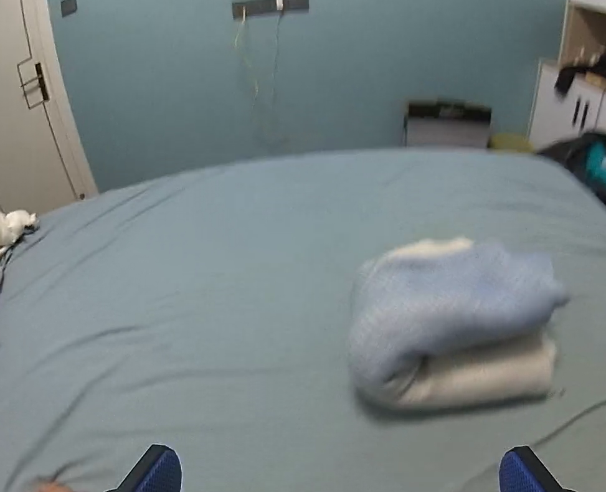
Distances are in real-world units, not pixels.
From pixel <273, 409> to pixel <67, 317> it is 0.46 meters.
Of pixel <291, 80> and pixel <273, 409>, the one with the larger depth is pixel <291, 80>.
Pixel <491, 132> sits 1.83 meters from the camera.
